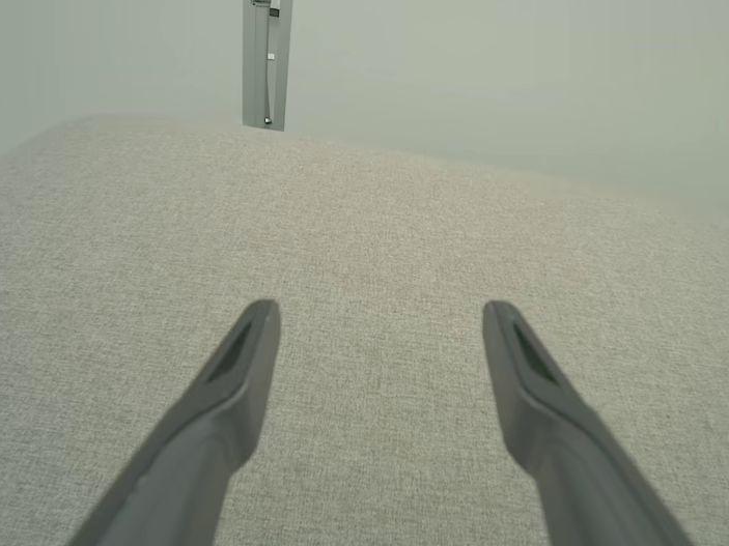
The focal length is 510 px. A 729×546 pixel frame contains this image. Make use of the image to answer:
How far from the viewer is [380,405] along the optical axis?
0.24 m

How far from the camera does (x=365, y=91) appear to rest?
0.76 meters

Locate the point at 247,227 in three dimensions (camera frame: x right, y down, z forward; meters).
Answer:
(-0.077, -0.030, 0.335)

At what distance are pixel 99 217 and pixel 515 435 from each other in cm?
32.2

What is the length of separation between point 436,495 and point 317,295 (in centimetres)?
12.5

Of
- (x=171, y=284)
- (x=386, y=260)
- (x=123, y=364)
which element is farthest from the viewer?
(x=386, y=260)

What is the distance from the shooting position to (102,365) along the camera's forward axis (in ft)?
0.78

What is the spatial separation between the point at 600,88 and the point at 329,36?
398 mm

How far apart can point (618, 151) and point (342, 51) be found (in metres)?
0.45

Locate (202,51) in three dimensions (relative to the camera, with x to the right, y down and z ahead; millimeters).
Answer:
(-232, -319, 733)

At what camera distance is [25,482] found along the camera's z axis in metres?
0.19

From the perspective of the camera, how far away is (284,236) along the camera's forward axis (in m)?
0.33

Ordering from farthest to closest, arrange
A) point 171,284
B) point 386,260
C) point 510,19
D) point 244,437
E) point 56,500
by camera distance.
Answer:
point 510,19 > point 386,260 > point 171,284 > point 56,500 > point 244,437

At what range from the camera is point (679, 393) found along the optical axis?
26.6 centimetres

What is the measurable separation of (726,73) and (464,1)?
1.272 feet

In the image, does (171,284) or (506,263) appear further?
(506,263)

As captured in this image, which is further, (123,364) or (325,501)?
(123,364)

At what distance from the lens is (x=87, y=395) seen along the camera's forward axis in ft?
0.74

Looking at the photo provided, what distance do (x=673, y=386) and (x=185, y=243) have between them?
29.2 centimetres

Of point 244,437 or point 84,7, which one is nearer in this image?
point 244,437

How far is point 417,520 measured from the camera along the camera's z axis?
0.20m

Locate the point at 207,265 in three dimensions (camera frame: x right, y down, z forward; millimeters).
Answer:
(-92, -4, 298)

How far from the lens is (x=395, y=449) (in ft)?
0.73
